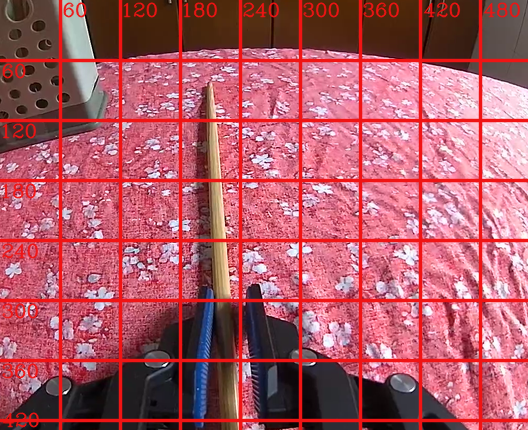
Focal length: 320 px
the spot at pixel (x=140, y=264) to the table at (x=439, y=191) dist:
17.9 cm
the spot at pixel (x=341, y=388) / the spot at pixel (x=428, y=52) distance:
178.1 cm
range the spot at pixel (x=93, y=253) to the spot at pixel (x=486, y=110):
37.8 cm
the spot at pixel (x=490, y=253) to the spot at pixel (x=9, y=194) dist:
30.1 cm
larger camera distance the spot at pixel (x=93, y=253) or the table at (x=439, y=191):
the table at (x=439, y=191)
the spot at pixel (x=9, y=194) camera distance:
16.3 cm
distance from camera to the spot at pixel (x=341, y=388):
6.8 cm
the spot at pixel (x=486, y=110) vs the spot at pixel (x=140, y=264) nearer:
the spot at pixel (x=140, y=264)
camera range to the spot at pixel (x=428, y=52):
136.7 cm
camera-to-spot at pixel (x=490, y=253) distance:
15.3 cm
